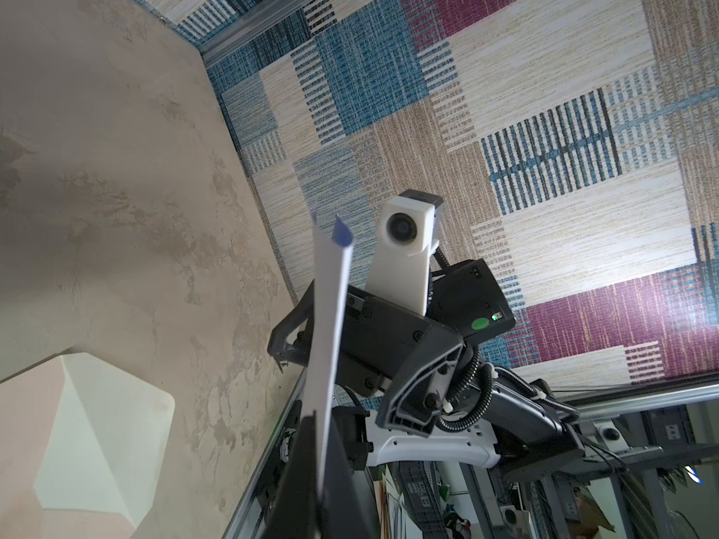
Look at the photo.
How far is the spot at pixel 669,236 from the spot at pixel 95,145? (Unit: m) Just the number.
0.969

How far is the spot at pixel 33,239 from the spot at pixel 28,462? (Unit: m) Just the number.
0.167

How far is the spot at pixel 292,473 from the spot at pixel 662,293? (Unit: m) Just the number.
0.879

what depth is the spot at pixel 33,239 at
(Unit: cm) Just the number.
22.5

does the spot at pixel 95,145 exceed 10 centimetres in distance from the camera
yes

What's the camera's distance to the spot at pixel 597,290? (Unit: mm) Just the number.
711

